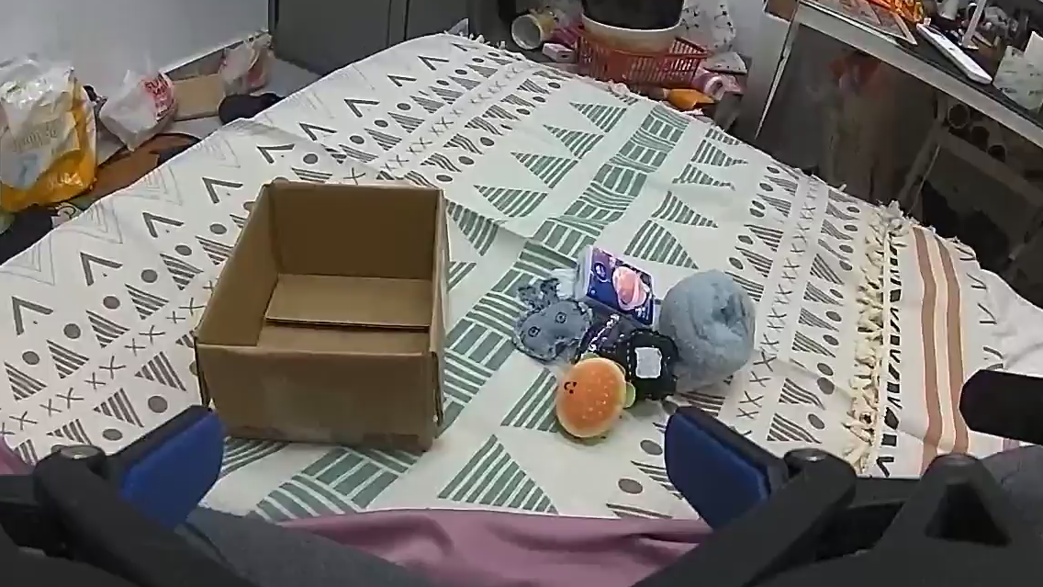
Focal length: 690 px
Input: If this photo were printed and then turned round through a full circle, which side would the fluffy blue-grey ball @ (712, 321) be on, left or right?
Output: Right
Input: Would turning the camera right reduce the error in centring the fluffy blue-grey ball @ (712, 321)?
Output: Yes
